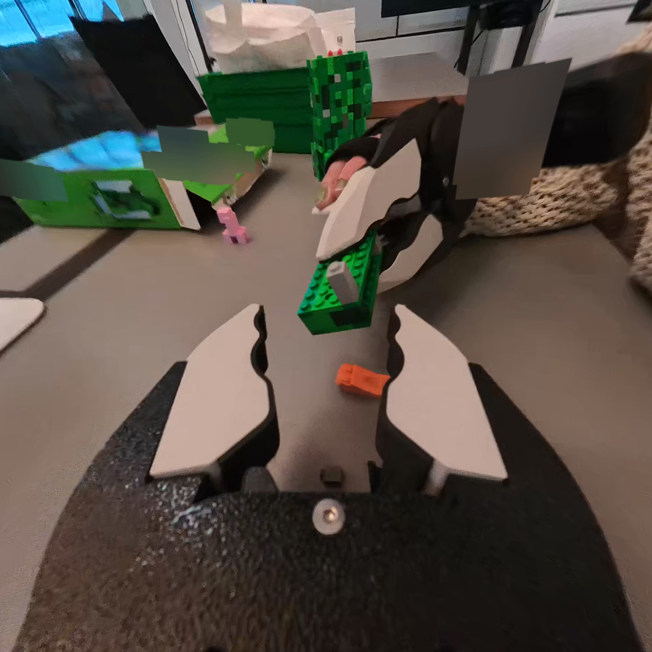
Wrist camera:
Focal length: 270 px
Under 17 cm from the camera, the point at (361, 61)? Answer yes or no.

no

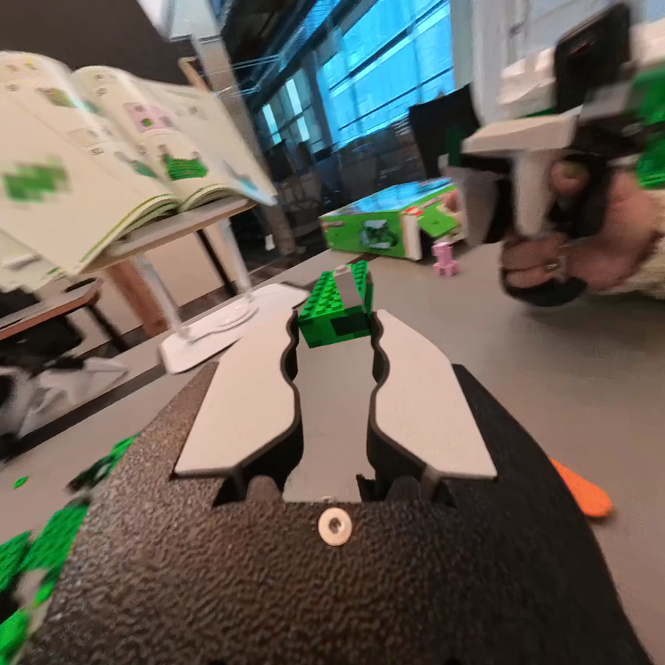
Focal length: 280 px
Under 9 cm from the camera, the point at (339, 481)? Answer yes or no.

no

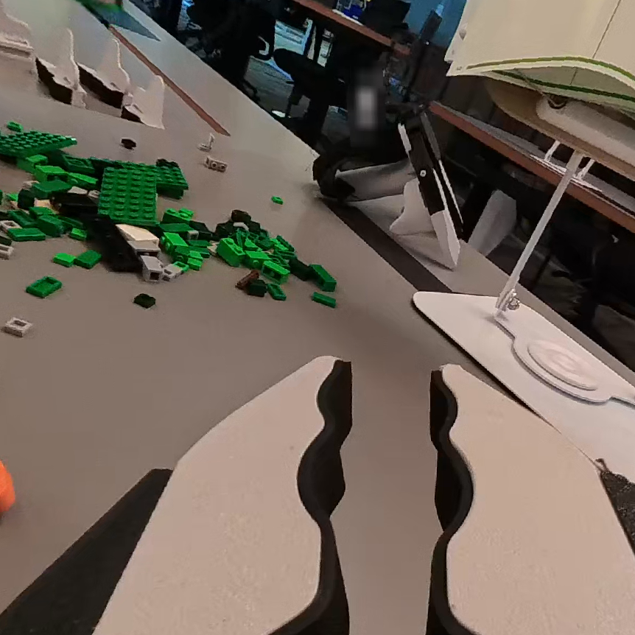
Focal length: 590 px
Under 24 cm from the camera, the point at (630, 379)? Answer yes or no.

no

